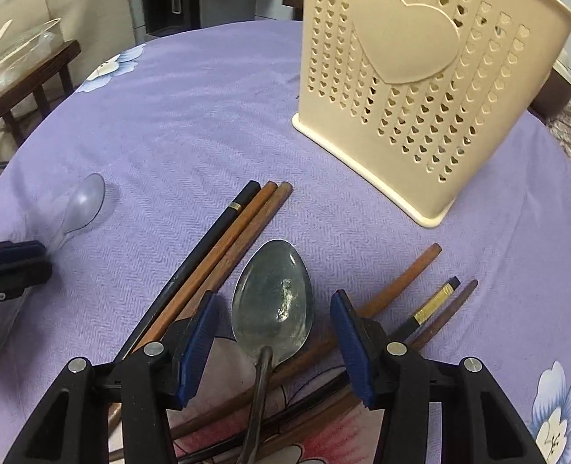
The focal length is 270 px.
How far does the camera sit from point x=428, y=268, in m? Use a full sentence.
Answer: The distance from the camera to point x=428, y=268 is 0.143 meters.
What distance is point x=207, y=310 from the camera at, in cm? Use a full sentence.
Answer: Point x=207, y=310 has a depth from the camera of 10.3 centimeters.
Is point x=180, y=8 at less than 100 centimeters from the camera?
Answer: Yes.
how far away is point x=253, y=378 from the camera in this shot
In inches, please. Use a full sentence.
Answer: The range from the camera to point x=253, y=378 is 4.2 inches.
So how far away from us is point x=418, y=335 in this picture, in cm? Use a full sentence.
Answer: The distance between the lens and point x=418, y=335 is 12.1 centimeters.
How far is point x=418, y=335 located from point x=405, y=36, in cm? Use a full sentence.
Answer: Point x=418, y=335 and point x=405, y=36 are 14.6 centimeters apart.
